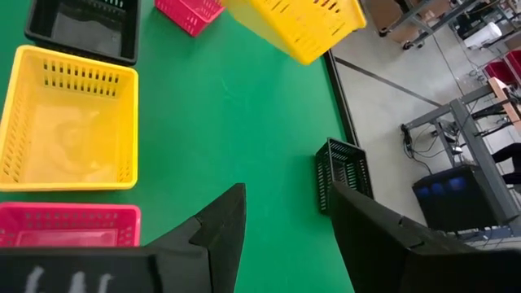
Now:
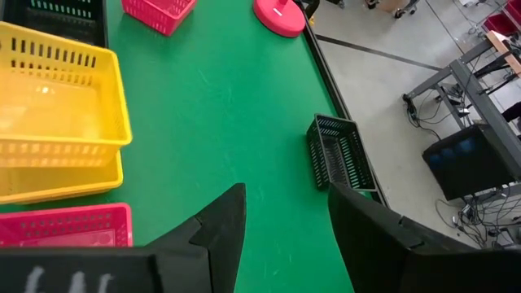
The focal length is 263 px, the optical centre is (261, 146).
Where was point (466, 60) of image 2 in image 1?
[465, 101]
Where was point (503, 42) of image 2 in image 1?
[503, 90]
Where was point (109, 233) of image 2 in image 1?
[111, 233]
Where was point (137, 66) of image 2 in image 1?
[160, 63]
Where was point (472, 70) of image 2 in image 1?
[470, 111]
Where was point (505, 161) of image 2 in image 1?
[491, 205]
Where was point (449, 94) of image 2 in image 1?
[446, 131]
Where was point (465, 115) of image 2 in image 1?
[458, 154]
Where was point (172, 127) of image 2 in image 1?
[187, 130]
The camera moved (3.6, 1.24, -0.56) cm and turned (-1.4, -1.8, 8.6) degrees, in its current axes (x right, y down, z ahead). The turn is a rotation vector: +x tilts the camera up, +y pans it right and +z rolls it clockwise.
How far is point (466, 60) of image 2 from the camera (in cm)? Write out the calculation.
Same point in image 1: (465, 101)
Lens distortion: small
With the camera's turn undone = (465, 101) rotated by (1.4, 1.8, -8.6) degrees = (470, 62)
Disparity in x = 470 - 466 = 4 px, too small to triangulate
Depth by eye ≈ 231.2 cm
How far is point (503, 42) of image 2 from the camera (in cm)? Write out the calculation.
Same point in image 1: (503, 90)
Lens distortion: small
With the camera's turn undone = (503, 90) rotated by (1.4, 1.8, -8.6) degrees = (508, 44)
Disparity in x = 508 - 503 = 5 px, too small to triangulate
Depth by eye ≈ 204.4 cm
